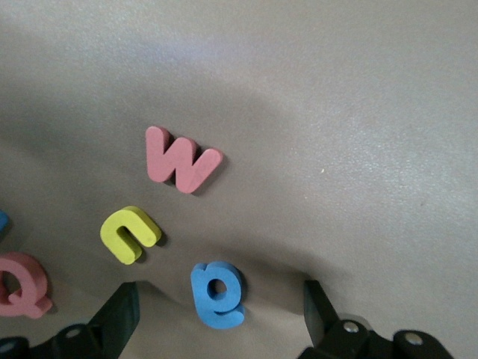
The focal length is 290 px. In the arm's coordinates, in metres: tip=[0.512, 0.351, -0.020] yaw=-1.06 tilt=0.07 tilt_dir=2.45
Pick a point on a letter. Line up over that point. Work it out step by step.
Letter: pixel (221, 310)
Going straight down, the gripper lands at: (221, 286)
Offset right in the picture ≈ 0.003 m
Offset up in the picture ≈ -0.001 m
Picture right, in the arm's axes = (cos(yaw), sin(yaw)) = (cos(-1.06), sin(-1.06)) = (0.489, -0.872)
Picture up, in the arm's axes = (-sin(yaw), cos(yaw)) = (0.872, 0.489)
Move = offset right × picture right + offset up × picture up = 0.003 × (0.489, -0.872) + (-0.001) × (0.872, 0.489) = (0.001, -0.003) m
New position = tip + move = (0.512, 0.351) + (0.001, -0.003) = (0.513, 0.348) m
Length of the move = √(0.001² + (-0.003)²) = 0.003 m
Lined up before moving (within 0.02 m)? 0.003 < 0.02, so yes
